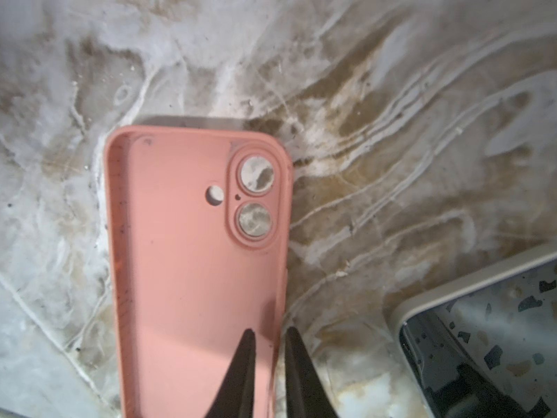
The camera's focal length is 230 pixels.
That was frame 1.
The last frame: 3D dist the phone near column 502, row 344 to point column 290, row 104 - 12 centimeters
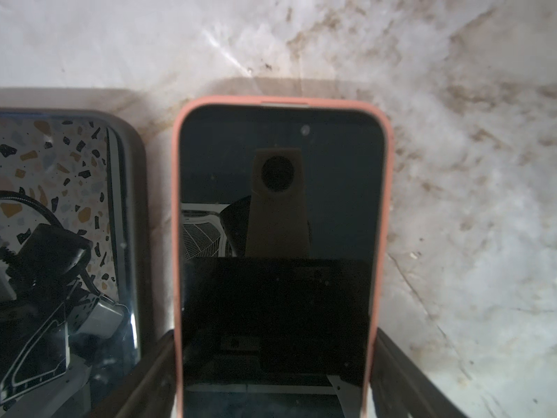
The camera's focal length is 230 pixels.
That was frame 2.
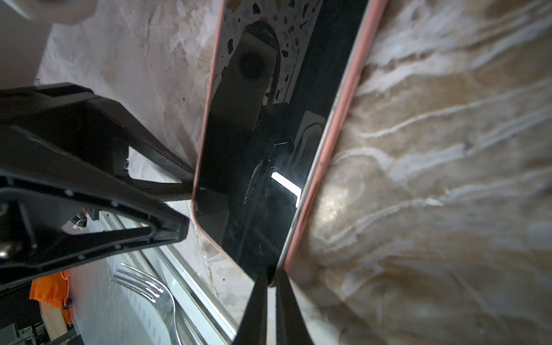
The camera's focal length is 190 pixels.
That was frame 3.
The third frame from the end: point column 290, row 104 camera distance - 9 centimeters
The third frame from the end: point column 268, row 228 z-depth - 10 centimeters
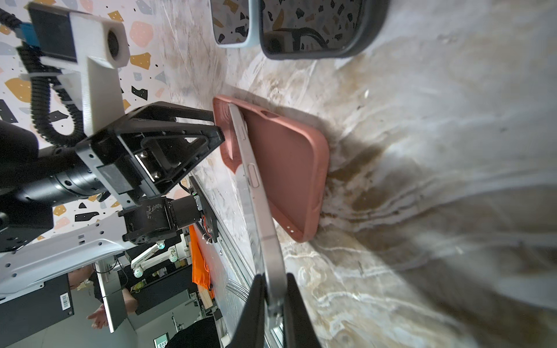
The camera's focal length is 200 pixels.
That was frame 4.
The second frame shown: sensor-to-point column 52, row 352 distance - 9 centimeters
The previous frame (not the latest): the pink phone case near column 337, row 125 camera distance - 8 centimeters
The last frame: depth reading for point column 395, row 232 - 8 centimeters
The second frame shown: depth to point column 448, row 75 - 9 centimeters
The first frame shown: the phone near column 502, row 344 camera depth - 9 centimeters
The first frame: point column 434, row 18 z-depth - 8 centimeters
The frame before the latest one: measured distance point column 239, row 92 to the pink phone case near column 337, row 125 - 5 centimeters
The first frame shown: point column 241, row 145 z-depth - 9 centimeters
